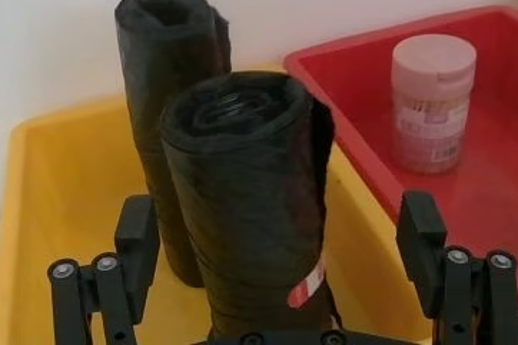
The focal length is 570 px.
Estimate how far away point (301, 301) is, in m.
0.205
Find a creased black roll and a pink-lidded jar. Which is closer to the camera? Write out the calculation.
Creased black roll: at (245, 136), depth ≈ 16.2 cm
Pink-lidded jar: at (432, 69), depth ≈ 34.6 cm
Comparison: 16.2 < 34.6
Answer: creased black roll
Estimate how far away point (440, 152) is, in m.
0.381
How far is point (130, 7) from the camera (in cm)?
24.8
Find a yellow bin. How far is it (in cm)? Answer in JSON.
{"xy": [73, 162], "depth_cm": 35.8}
